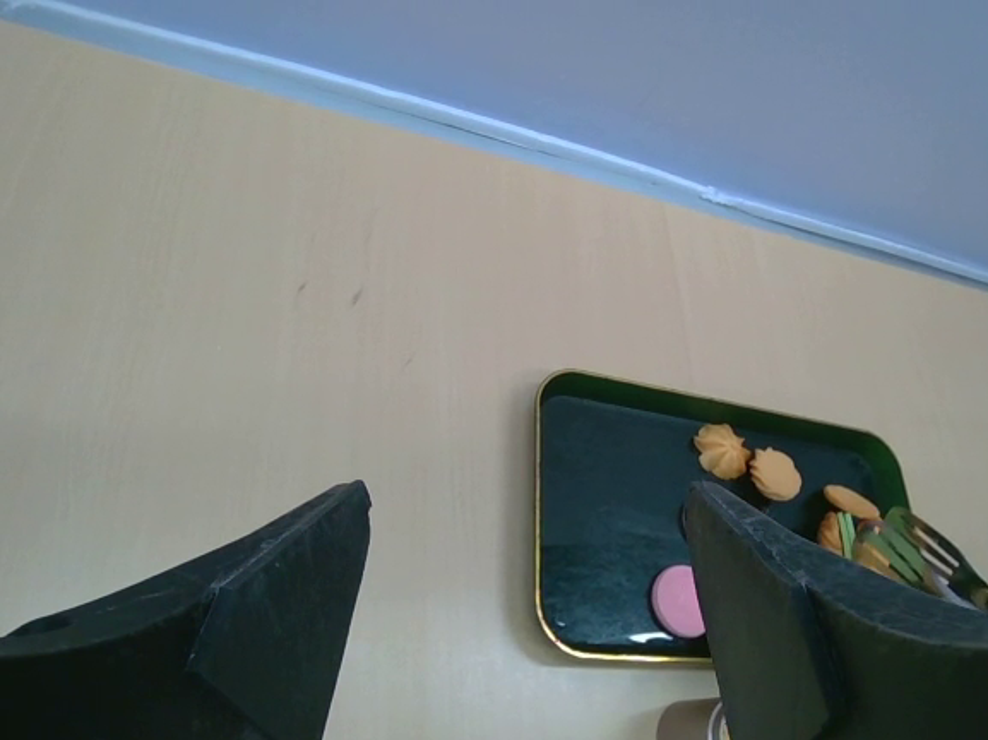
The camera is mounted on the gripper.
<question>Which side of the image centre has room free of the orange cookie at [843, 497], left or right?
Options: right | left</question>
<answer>left</answer>
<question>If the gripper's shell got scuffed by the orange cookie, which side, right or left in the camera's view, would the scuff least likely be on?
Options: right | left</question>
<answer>left</answer>
